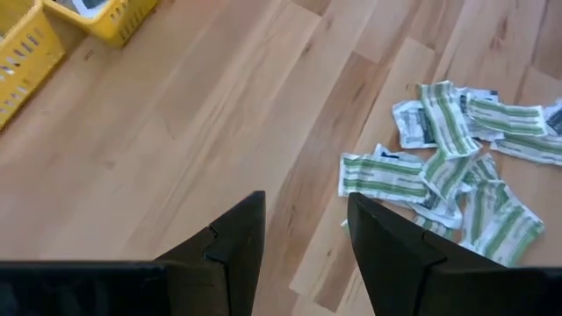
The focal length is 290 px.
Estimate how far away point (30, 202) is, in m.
0.224
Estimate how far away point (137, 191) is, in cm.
23.5
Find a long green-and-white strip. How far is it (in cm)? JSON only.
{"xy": [381, 176], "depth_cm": 25.6}
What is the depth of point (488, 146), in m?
0.283
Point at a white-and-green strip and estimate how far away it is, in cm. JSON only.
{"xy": [539, 149], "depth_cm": 28.7}
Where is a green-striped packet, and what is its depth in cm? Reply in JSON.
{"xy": [457, 145], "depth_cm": 26.7}
